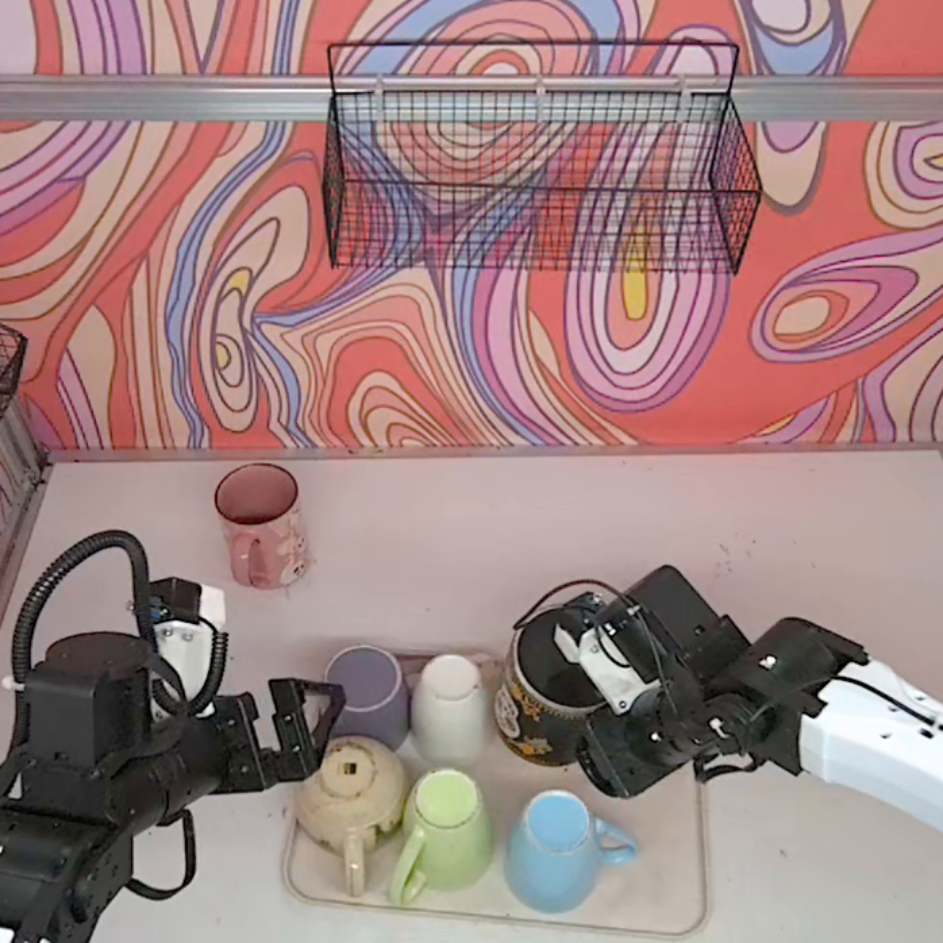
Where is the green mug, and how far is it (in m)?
(447, 840), 0.825 m
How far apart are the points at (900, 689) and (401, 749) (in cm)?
53.5
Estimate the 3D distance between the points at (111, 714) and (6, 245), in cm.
69.2
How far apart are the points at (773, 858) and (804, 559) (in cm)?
36.8
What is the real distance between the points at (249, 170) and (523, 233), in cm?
28.8
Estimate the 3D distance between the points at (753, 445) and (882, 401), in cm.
16.2
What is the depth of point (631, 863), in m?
0.889
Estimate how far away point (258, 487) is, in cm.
104.4
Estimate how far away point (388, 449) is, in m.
1.272
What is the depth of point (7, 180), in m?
0.987
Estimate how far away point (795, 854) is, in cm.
91.0
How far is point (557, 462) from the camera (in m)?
1.248
